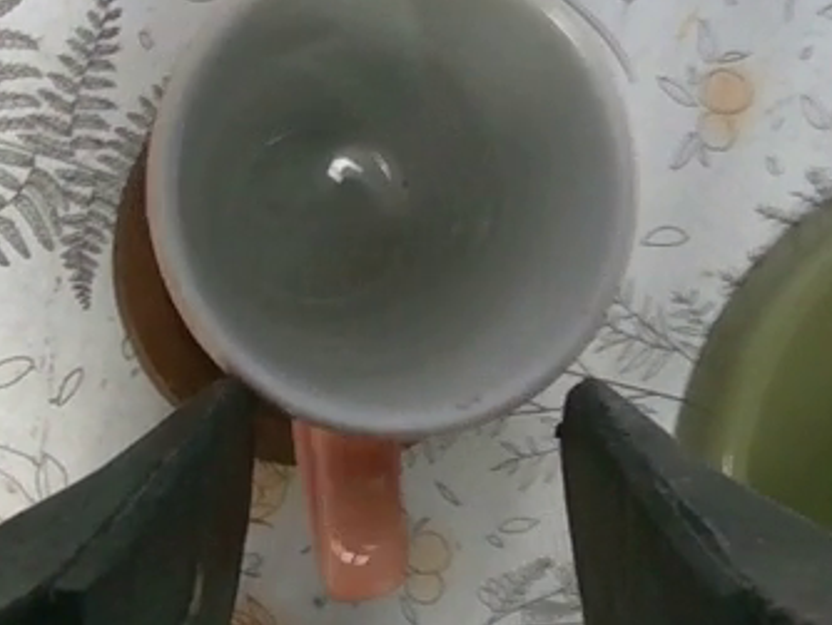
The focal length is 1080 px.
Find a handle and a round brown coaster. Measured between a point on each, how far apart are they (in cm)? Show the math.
Handle: pixel (345, 461), depth ≈ 16.5 cm
Round brown coaster: pixel (163, 362), depth ≈ 22.9 cm
Difference across the image ≈ 4.4 cm
Depth difference = 22.9 − 16.5 = 6.4 cm
Straight-line distance = √(difference across the image² + depth difference²) = √(4.4² + 6.4²) = 7.8 cm
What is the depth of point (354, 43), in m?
0.17
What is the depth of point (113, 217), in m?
0.23
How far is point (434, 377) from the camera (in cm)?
15.9
